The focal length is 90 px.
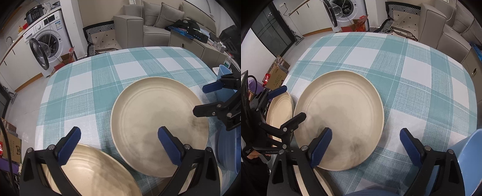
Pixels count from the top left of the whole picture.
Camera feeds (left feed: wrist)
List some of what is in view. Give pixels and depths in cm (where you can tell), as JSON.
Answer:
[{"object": "grey upholstered sofa", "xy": [151, 25], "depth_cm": 102.3}, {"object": "table", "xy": [105, 84], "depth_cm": 22.9}, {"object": "white front-loading washing machine", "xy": [48, 41]}]

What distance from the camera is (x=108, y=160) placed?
4.42 inches

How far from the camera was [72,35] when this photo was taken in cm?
80.4

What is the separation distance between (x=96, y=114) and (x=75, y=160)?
0.102m

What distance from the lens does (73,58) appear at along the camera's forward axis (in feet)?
3.357

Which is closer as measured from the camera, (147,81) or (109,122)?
(109,122)

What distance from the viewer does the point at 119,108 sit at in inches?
6.61

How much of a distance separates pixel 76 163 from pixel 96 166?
3.9cm

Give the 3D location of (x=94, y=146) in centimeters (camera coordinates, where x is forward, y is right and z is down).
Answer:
(14.7, -4.6, 8.2)

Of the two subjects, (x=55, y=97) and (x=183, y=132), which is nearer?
(x=183, y=132)

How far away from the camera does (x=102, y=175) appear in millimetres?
109

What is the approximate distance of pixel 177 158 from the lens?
0.059 m

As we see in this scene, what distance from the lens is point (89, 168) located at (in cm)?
11.7

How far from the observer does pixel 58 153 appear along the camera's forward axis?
5.5cm

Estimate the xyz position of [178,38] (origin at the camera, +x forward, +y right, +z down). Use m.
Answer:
(0.566, 0.526, -0.557)

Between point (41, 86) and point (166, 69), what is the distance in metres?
1.511

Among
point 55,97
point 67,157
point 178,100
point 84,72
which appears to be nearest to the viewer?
point 67,157

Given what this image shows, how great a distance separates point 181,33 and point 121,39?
2.604 feet
